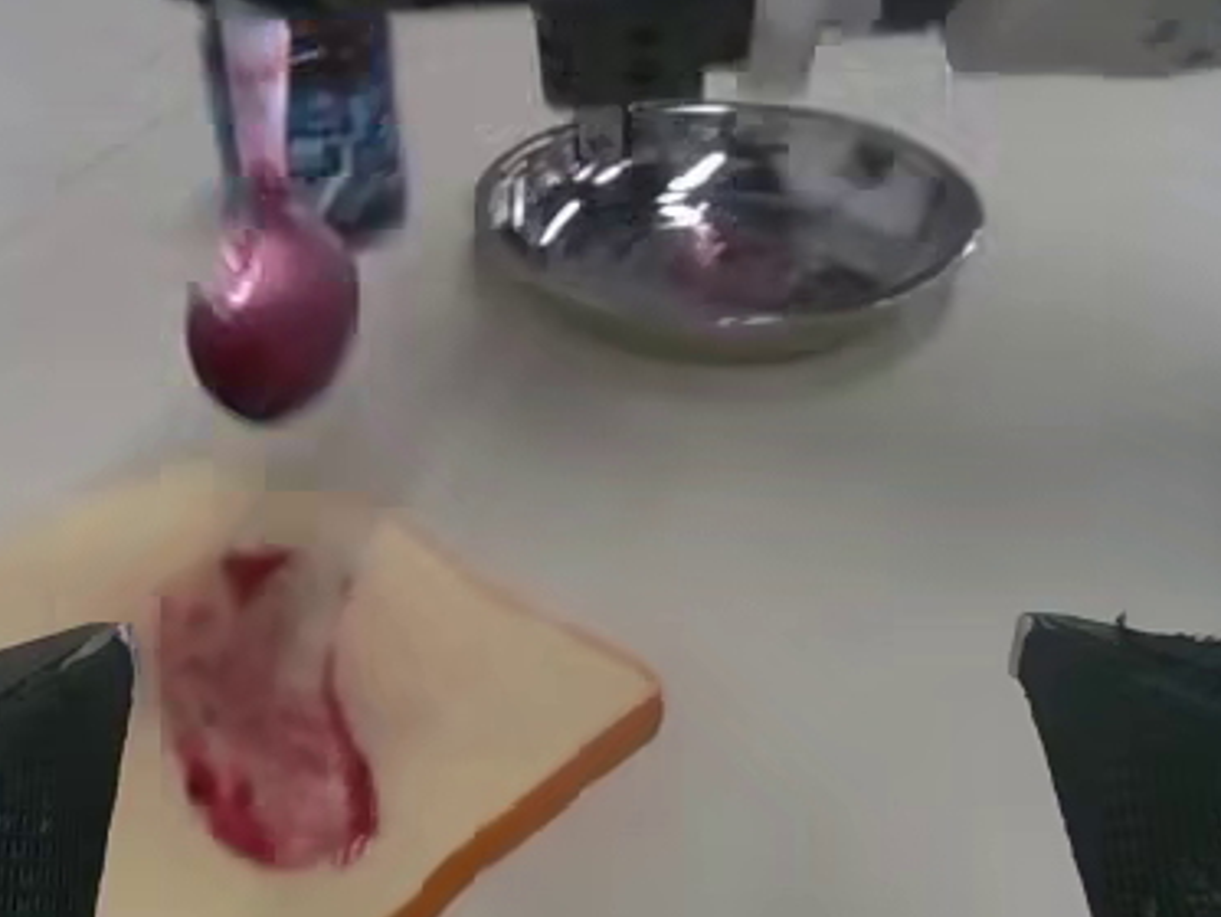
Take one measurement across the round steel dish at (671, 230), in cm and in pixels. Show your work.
Physical size ≈ 13.6 cm
Endpoints: (476, 230), (980, 230)
Size in pixels = 980 - 476 = 504 px
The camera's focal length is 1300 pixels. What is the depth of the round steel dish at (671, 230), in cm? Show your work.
Depth = focal length × physical size / size in pixels = 1300 × 13.6 / 504 = 35.1 cm
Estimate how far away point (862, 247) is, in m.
0.367
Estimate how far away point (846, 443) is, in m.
0.312
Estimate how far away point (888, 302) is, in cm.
32.3
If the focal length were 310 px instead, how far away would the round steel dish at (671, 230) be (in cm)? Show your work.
Depth = focal length × physical size / size in pixels = 310 × 13.6 / 504 = 8.4 cm
